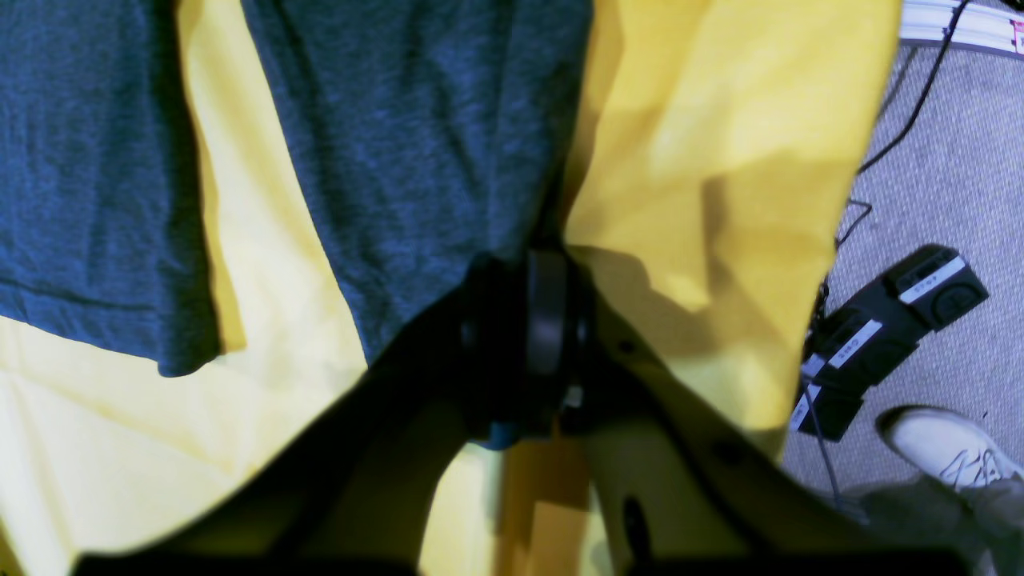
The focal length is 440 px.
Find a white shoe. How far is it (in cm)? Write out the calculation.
Location: (945, 447)
Endpoints: (939, 480), (971, 420)
Span in the image = √((971 - 939)² + (480 - 420)²) = 68 px
True span ≈ 11.2 cm
Depth = focal length × true span / span in the image = 440 × 11.2 / 68 = 72.5 cm
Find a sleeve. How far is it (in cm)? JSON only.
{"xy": [416, 161], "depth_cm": 12.0}
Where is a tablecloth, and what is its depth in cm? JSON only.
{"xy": [703, 161], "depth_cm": 9.6}
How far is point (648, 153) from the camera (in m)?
0.099
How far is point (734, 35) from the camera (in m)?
0.088
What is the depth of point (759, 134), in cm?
9.1
